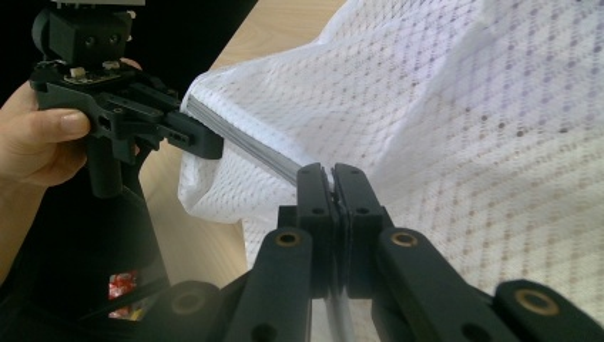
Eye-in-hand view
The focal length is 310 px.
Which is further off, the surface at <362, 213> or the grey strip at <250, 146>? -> grey strip at <250, 146>
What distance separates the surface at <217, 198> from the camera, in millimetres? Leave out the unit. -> 197
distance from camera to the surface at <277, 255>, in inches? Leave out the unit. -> 2.5
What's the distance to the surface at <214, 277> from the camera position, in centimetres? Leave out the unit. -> 23.8
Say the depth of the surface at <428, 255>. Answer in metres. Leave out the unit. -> 0.063
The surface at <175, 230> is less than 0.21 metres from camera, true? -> No
